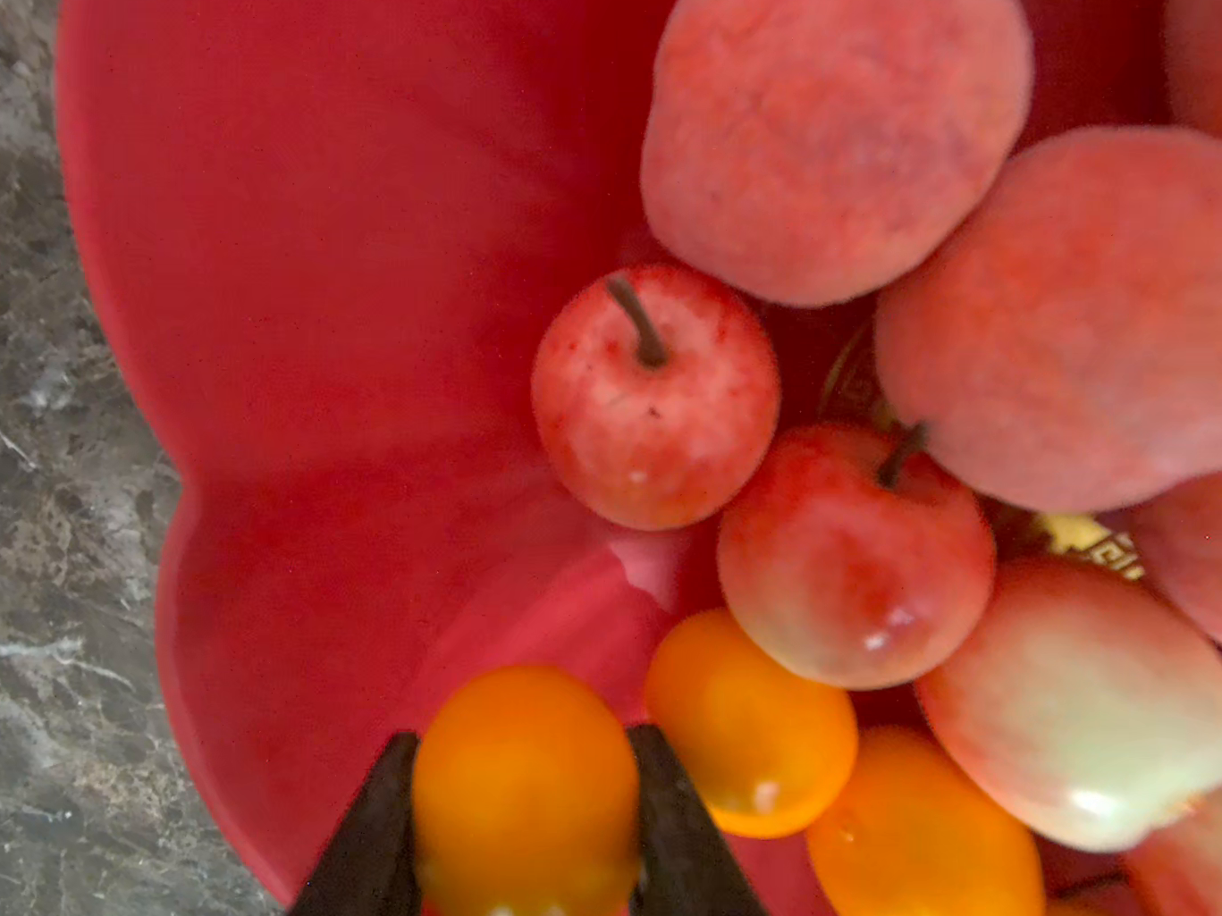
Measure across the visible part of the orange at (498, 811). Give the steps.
Physical size ≈ 2.8 cm
Opposite edges: (413, 813), (637, 810)
Size in the image = √((637 - 413)² + (813 - 810)²) = 224 px
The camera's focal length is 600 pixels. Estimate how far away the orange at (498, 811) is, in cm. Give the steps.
Depth = focal length · physical size / size in the image = 600 · 2.8 / 224 = 7.5 cm
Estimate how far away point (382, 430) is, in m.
0.091
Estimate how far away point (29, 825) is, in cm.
20.1
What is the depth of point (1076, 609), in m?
0.079
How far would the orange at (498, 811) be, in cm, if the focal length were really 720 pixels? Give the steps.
Depth = focal length · physical size / size in the image = 720 · 2.8 / 224 = 9.0 cm
